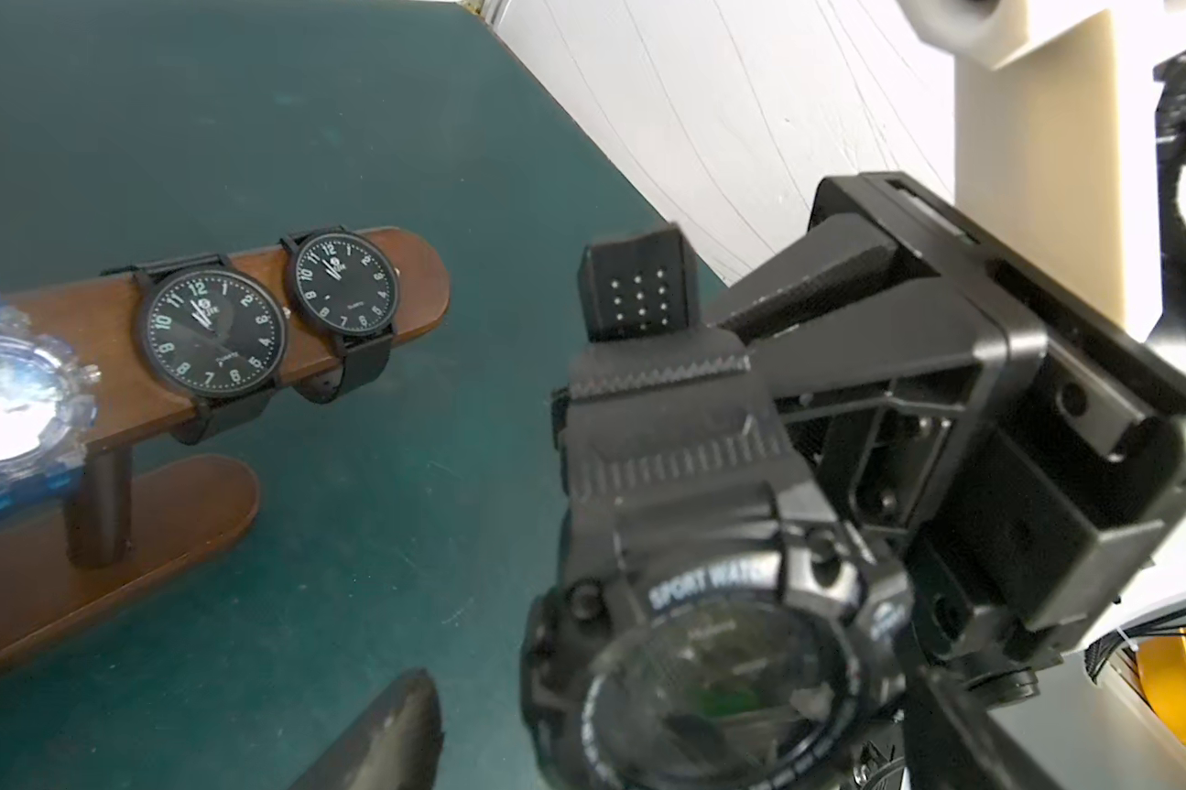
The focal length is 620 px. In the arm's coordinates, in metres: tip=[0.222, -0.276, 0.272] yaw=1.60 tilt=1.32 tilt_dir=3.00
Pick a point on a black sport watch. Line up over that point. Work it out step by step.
Black sport watch: at (710, 687)
Spot straight below the gripper: (674, 707)
Gap right in the image ≈ -0.007 m, ignoring height (the point only appears right of the landing spot because of the viewpoint)
Gap up in the image ≈ -0.005 m, ignoring height (the point only appears above the landing spot because of the viewpoint)
Image right, in the arm's axes = (cos(yaw), sin(yaw)) = (cos(1.60), sin(1.60)) = (-0.029, 1.000)
Image up, in the arm's axes = (-sin(yaw), cos(yaw)) = (-1.000, -0.029)
Move = gap right × image right + gap up × image up = -0.007 × (-0.029, 1.000) + (-0.005) × (-1.000, -0.029) = (0.005, -0.007) m
Target = tip + move = (0.222, -0.276) + (0.005, -0.007) = (0.227, -0.283) m
Length of the move = √(0.005² + (-0.007)²) = 0.009 m
Already lined up (within 0.02 m)? 0.009 < 0.02, so yes
